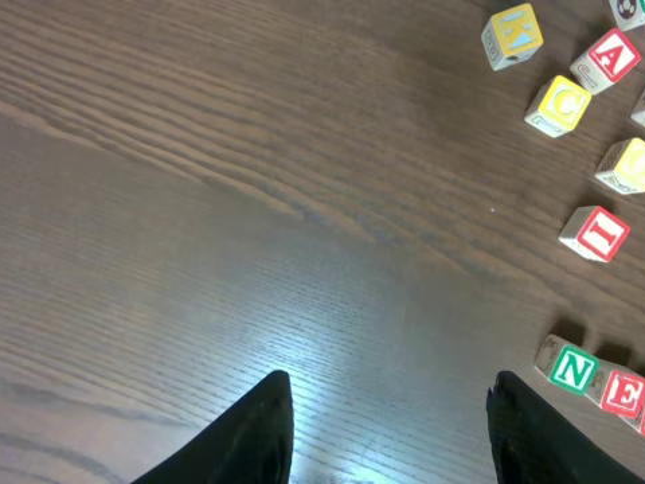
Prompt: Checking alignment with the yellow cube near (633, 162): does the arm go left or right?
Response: right

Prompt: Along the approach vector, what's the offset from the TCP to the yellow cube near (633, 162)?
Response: 23.2 cm

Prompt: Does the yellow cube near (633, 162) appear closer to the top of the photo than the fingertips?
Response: yes

